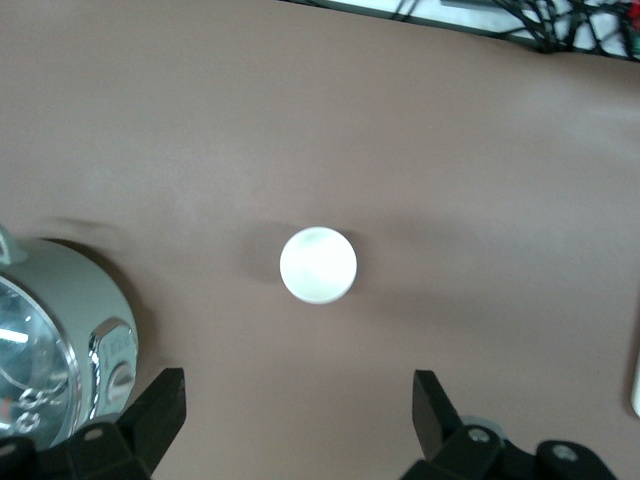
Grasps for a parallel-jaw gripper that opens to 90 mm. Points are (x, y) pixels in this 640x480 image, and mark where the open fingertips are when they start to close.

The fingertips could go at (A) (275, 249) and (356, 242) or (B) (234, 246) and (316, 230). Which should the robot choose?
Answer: A

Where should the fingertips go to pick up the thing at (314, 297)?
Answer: [[277, 266], [358, 255]]

